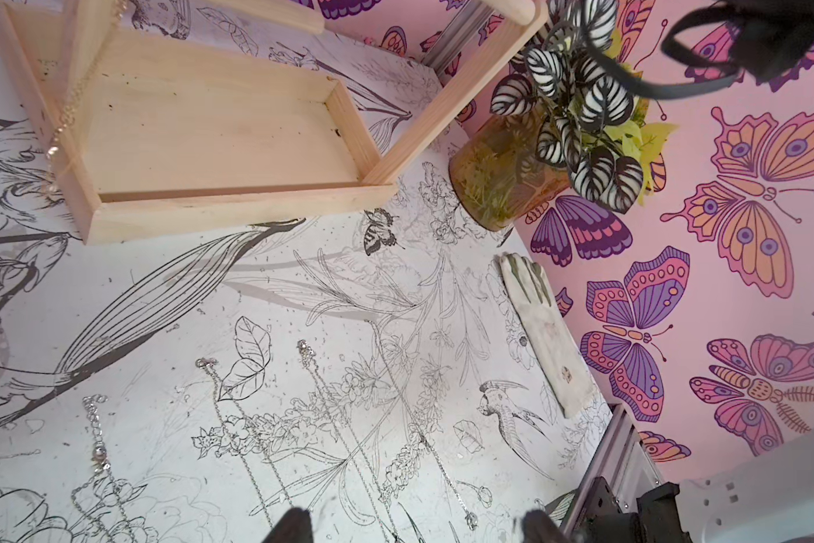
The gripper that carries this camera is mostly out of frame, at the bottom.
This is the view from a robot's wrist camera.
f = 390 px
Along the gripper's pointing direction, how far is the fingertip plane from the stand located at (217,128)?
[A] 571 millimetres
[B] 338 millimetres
B
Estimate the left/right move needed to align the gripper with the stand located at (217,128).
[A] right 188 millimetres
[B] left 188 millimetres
B
